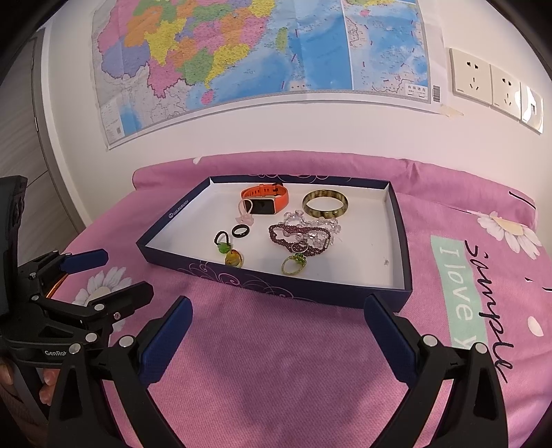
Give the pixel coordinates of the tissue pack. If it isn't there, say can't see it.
can't see it

How far away from the viewer does the shallow navy box at pixel [193, 267] sit? [cm] Answer in a sentence. If it isn't there, say can't see it.
The shallow navy box at pixel [193, 267] lies at roughly 20.0 cm from the camera.

Estimate the camera's range to the orange smartwatch. [cm] Answer in a sentence. If it isn't there, say can't see it.
Seen from the camera, the orange smartwatch lies at a depth of 26.8 cm.

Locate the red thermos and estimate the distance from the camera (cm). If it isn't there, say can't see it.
can't see it

